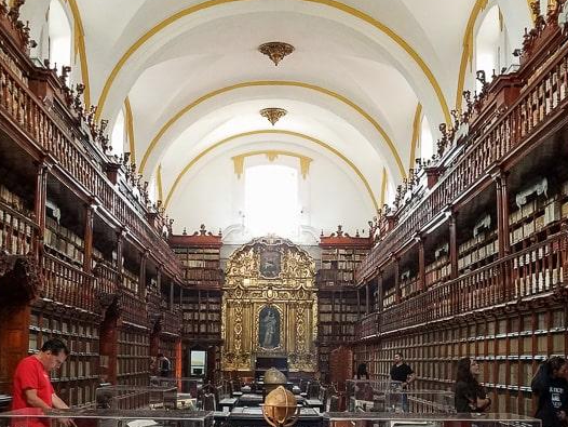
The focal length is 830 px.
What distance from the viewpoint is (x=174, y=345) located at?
2922 cm

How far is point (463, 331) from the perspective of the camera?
49.3 feet

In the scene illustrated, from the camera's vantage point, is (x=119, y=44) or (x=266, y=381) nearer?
(x=266, y=381)

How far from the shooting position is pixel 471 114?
626 inches

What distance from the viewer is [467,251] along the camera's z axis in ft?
56.8

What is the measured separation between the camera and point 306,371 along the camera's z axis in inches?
1158

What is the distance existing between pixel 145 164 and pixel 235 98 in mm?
3772

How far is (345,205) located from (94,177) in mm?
18125

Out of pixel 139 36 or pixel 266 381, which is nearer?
pixel 266 381

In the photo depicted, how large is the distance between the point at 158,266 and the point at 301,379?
622cm

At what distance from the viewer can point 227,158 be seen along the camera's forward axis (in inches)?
1343

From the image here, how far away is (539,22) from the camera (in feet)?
40.0

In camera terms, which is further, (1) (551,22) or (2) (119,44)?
(2) (119,44)

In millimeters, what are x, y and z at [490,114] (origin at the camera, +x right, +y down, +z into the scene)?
(3484, -1663, 14097)

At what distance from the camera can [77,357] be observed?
49.0 feet

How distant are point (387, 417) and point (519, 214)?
10.4 metres

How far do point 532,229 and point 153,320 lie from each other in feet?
40.9

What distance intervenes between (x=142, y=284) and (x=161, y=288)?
621 centimetres

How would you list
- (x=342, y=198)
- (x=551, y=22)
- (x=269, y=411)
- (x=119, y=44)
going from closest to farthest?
1. (x=269, y=411)
2. (x=551, y=22)
3. (x=119, y=44)
4. (x=342, y=198)

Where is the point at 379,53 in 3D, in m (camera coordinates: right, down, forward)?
(2.43, -4.05, 21.40)

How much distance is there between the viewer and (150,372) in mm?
23426

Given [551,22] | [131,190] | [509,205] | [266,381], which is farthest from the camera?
[131,190]

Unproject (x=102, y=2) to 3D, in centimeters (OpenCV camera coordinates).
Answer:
(-388, -448, 1801)
